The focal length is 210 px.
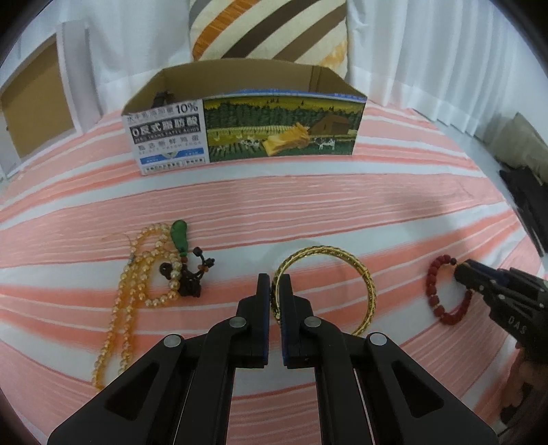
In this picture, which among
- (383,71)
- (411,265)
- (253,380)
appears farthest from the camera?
(383,71)

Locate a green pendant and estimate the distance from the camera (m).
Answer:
[180,237], 0.156 m

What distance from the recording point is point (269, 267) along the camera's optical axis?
0.152 metres

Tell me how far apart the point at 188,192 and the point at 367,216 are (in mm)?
177

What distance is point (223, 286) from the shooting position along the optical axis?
0.459 ft

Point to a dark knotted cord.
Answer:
(190,280)

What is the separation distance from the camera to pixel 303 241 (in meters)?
0.168

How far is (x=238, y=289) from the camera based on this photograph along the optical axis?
5.49 inches

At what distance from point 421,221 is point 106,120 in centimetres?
64.2

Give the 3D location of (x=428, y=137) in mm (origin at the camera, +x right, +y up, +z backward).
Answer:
(385, 220, -384)

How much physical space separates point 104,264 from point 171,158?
0.435ft

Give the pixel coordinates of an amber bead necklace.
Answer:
(130,287)

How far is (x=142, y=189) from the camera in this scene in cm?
19.7

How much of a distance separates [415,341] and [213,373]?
147 millimetres

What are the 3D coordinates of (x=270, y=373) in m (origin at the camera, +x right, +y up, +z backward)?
(-0.001, -0.088, -0.105)

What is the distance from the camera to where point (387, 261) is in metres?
0.160

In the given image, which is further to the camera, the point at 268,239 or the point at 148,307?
the point at 268,239

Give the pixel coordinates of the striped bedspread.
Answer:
[308,205]

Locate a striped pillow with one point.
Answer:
[270, 30]

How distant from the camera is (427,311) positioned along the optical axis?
13.0 cm

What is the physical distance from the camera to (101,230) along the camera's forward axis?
6.25 inches

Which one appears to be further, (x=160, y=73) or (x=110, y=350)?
(x=160, y=73)

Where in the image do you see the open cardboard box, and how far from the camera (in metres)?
(274, 134), 0.214 metres
